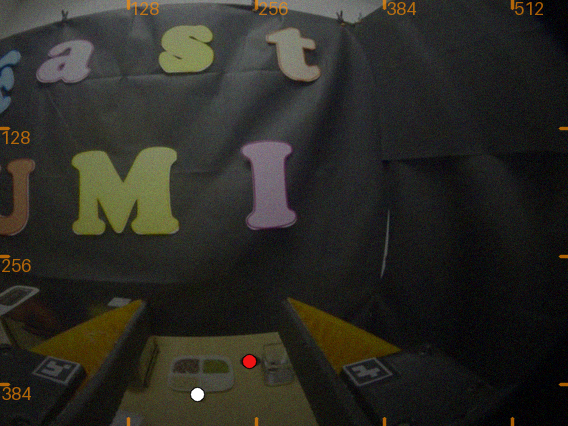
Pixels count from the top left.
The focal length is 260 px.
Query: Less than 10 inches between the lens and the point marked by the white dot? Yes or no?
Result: No
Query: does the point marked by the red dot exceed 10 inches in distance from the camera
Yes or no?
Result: Yes
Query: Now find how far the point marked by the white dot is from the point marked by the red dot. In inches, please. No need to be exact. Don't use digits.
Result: Eight inches
